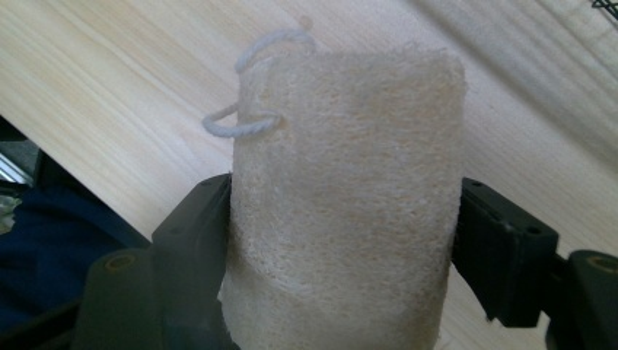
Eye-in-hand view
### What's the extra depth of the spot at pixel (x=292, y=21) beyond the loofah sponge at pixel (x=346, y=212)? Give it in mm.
68 millimeters

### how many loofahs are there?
just one

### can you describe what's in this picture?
a beige loofah with a white cord loop is held between two black gripper fingers over a pale wooden surface, with something dark blue off to the left.

